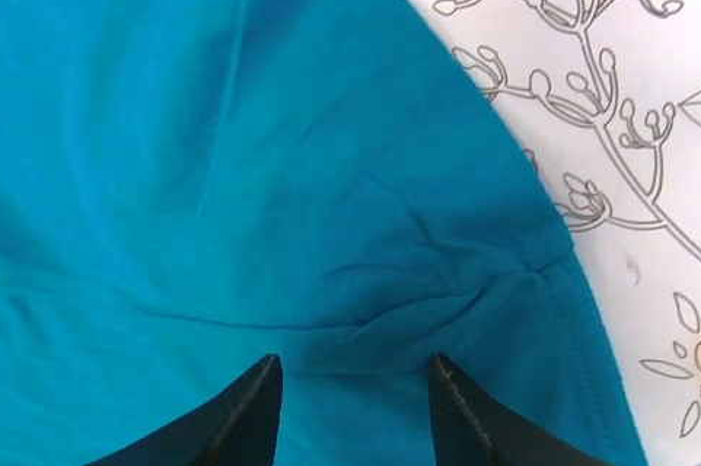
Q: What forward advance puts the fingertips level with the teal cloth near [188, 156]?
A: 44 mm
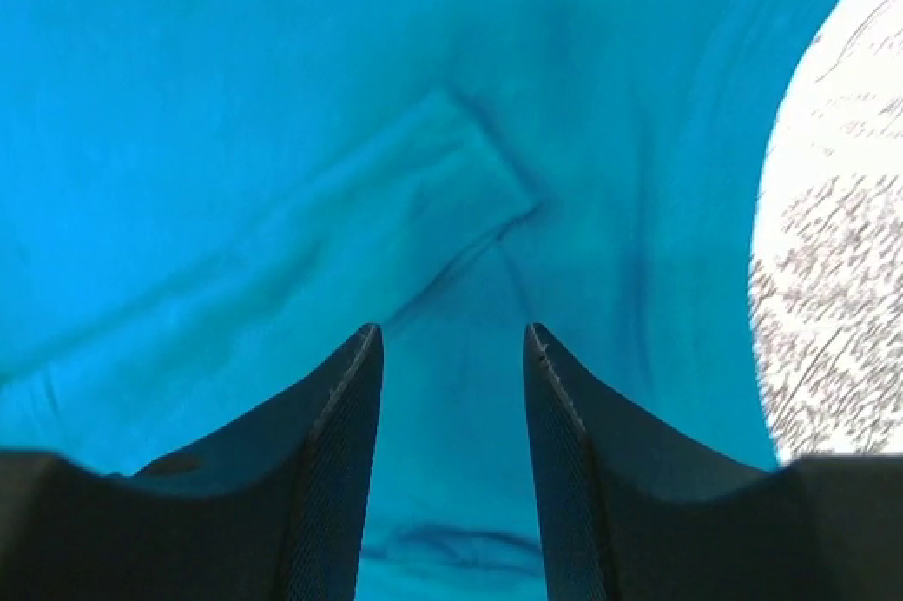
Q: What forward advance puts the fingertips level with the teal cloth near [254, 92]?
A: 68 mm
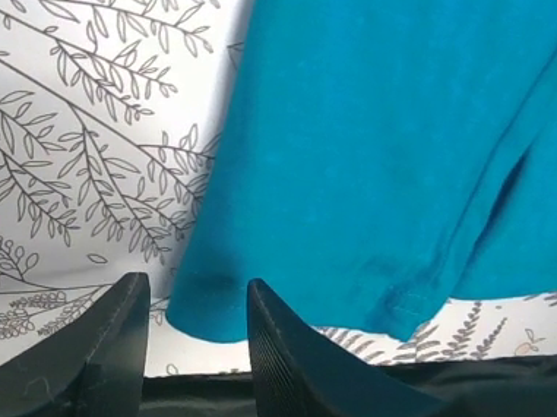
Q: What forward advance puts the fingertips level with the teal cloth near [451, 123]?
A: 48 mm
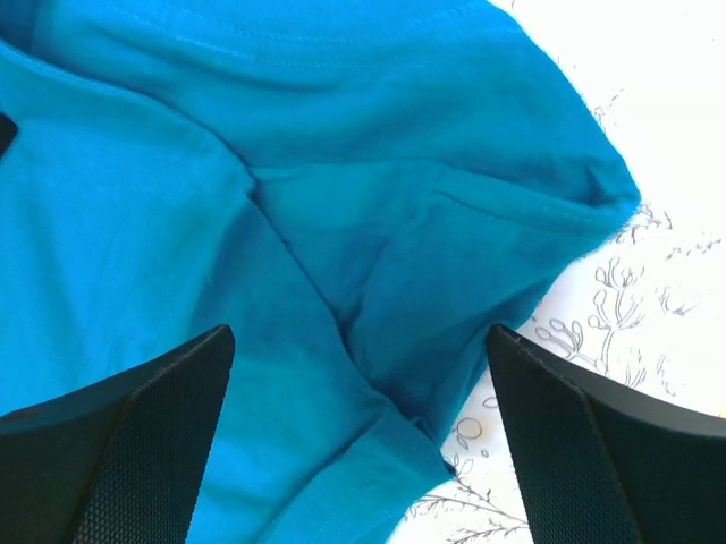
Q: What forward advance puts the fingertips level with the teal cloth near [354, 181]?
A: 36 mm
